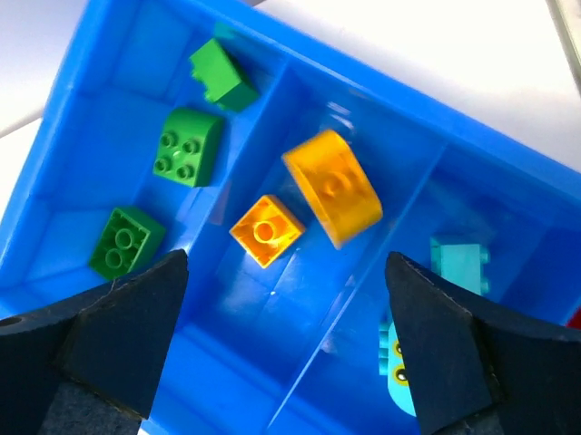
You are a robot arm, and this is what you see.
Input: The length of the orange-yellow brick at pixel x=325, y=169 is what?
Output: The physical length of the orange-yellow brick at pixel x=325, y=169 comes to roughly 5.8cm.
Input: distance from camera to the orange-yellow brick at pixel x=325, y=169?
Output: The orange-yellow brick at pixel x=325, y=169 sits 19.2cm from the camera.
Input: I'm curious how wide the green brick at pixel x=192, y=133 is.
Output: The true width of the green brick at pixel x=192, y=133 is 3.5cm.
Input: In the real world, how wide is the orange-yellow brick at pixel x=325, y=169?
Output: To fit around the orange-yellow brick at pixel x=325, y=169, the fingers should spread 3.3cm.
